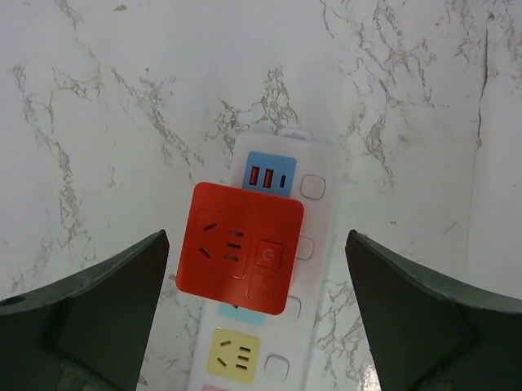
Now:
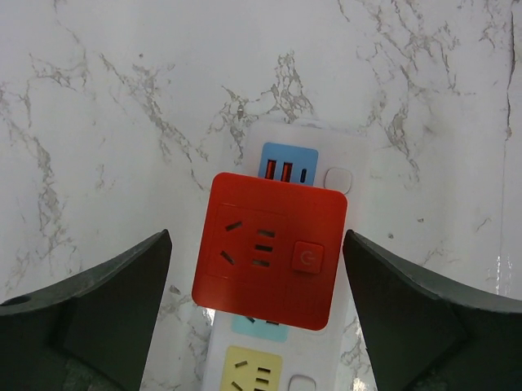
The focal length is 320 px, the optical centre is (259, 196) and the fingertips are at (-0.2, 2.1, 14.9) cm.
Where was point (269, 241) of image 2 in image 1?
[239, 240]
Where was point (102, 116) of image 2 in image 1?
[113, 123]
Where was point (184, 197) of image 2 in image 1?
[182, 197]
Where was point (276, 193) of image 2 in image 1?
[245, 200]
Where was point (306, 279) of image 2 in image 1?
[267, 273]
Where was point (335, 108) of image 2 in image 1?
[318, 119]
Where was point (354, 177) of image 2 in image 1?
[327, 184]
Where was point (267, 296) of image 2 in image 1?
[236, 286]
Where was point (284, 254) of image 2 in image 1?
[250, 251]
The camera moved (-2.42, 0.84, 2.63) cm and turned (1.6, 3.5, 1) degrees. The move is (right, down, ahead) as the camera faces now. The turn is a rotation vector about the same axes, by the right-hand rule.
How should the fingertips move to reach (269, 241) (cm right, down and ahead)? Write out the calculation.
In image 1: (239, 240)
Lens distortion: small
Corrected for the turn = (239, 240) rotated by (-1.6, -3.5, -1) degrees = (220, 250)
Parallax in x = 220 − 269 = -49 px
Pixels from centre = 220 − 259 = -39 px
Depth = (focal length × move right − pixels from centre × move ahead) / parallax = (320 × (-2.42) − (-39) × 2.63) / (-49) = (-774.4 − (-102.57)) / (-49) = -671.83 / (-49) = 13.7 cm
Right of the camera = (x − centre x) × depth / focal length = (269 − 259) × 13.7 / 320 = 0.4 cm
Down from the camera = (y − centre y) × depth / focal length = (241 − 196) × 13.7 / 320 = 1.9 cm
Offset = (right, down, depth) − fingertips = (0.4, 1.9, 13.7) − (-0.2, 2.1, 14.9) = (0.6, -0.2, -1.2) cm
Between the fingers? yes
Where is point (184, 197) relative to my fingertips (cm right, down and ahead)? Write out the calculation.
In image 1: (182, 197)
Lens distortion: small
Corrected for the turn = (182, 197) rotated by (-1.6, -3.5, -1) degrees = (161, 208)
Parallax in x = 161 − 184 = -23 px
Pixels from centre = 161 − 259 = -98 px
Depth = (focal length × move right − pixels from centre × move ahead) / parallax = (320 × (-2.42) − (-98) × 2.63) / (-23) = (-774.4 − (-257.74)) / (-23) = -516.66 / (-23) = 22.5 cm
Right of the camera = (x − centre x) × depth / focal length = (184 − 259) × 22.5 / 320 = -5.3 cm
Down from the camera = (y − centre y) × depth / focal length = (197 − 196) × 22.5 / 320 = 0.1 cm
Offset = (right, down, depth) − fingertips = (-5.3, 0.1, 22.5) − (-0.2, 2.1, 14.9) = (-5.1, -2.0, 7.6) cm
Between the fingers? no
